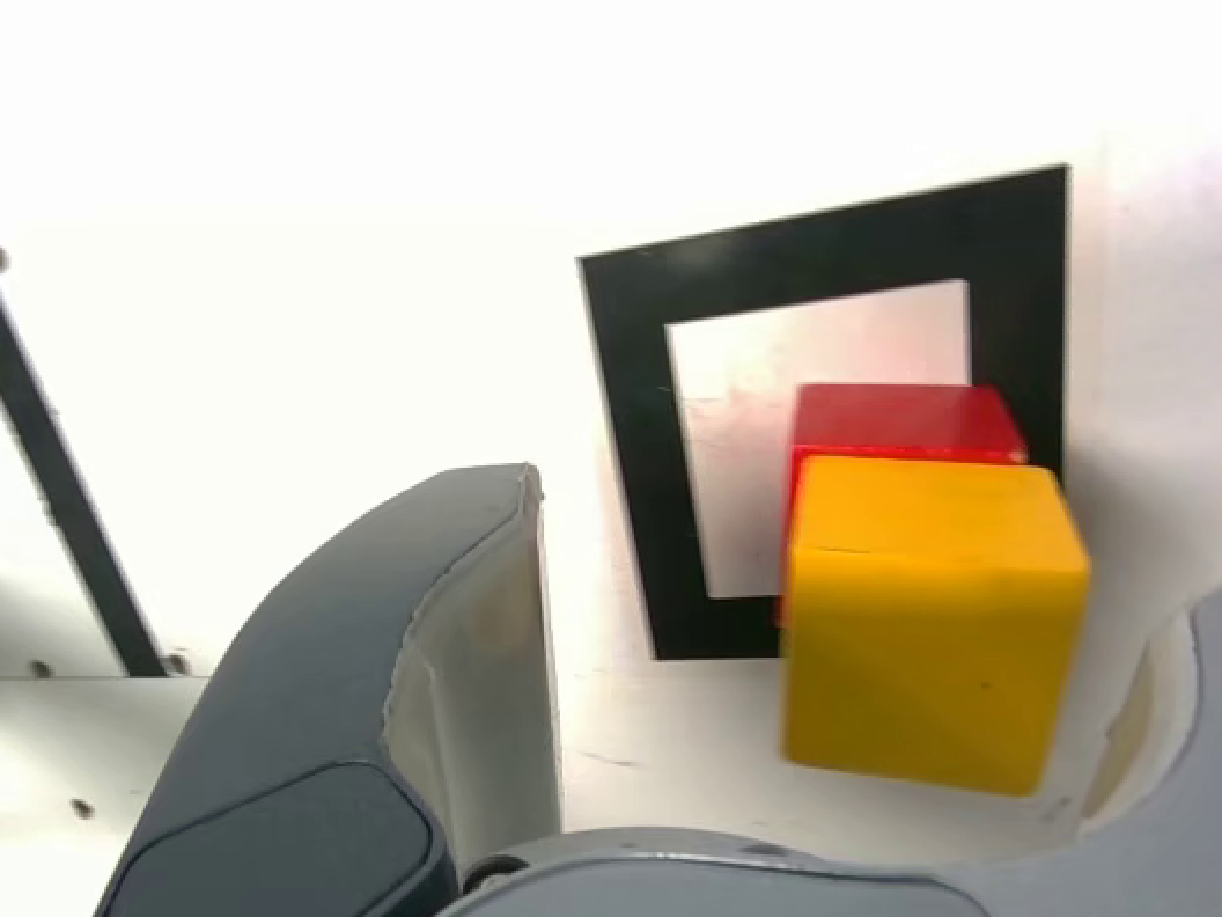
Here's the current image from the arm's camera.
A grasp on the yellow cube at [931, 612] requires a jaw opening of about 39mm.
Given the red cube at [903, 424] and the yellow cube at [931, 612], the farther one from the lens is the red cube.
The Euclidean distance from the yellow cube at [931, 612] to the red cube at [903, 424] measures 55mm.
